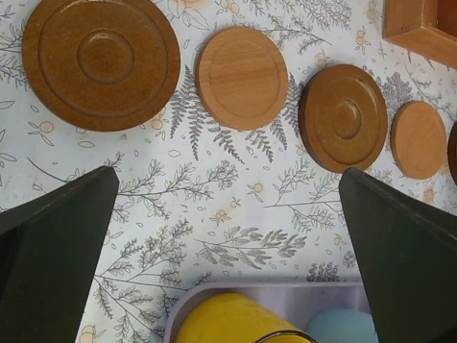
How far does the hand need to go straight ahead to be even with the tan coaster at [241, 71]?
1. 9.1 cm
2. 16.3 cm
2
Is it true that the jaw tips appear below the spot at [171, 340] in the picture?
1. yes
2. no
2
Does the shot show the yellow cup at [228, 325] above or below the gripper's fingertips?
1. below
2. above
1
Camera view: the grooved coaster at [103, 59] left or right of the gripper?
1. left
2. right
1
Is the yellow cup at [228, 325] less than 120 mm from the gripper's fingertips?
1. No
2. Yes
1
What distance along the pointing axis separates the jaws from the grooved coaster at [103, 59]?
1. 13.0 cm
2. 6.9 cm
1
